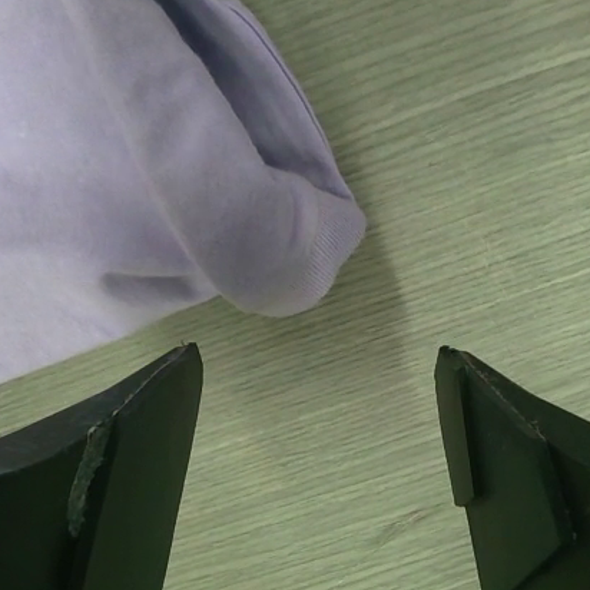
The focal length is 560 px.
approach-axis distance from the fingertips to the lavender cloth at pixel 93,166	2.1 in.
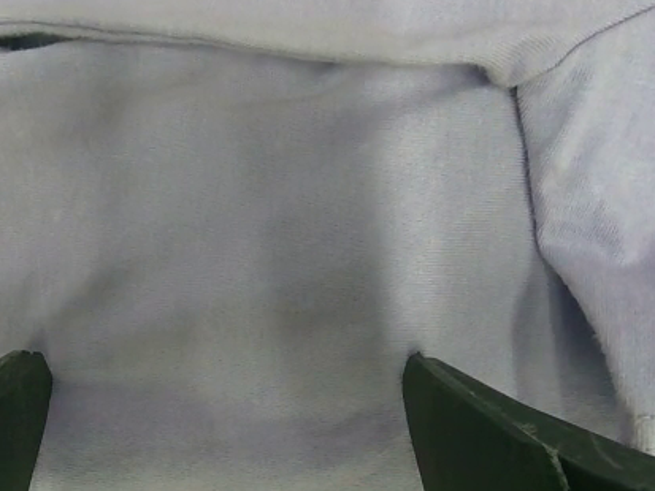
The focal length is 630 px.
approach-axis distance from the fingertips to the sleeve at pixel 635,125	1.3 in.
